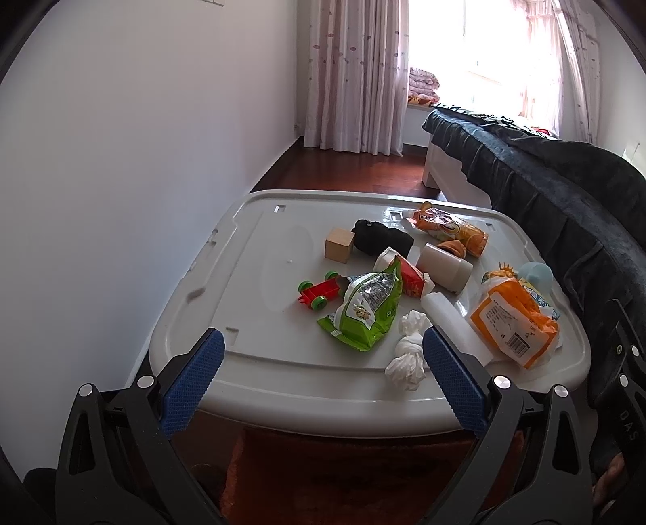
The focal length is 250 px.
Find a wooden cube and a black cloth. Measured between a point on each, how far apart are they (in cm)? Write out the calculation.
Wooden cube: at (340, 244), depth: about 34.8 cm
Black cloth: at (382, 238), depth: about 35.4 cm
Gap across the image: about 6.2 cm
Depth gap = 35.4 - 34.8 = 0.6 cm
Total distance = sqrt(gap across the image^2 + depth gap^2) = sqrt(6.2^2 + 0.6^2) = 6.2 cm
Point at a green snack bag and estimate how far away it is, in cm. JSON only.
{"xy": [365, 309], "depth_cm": 25.1}
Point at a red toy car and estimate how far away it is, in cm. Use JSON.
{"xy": [319, 293], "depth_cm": 29.6}
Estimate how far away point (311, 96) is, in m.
1.610
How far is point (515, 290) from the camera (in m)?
0.219
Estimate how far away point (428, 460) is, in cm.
22.1
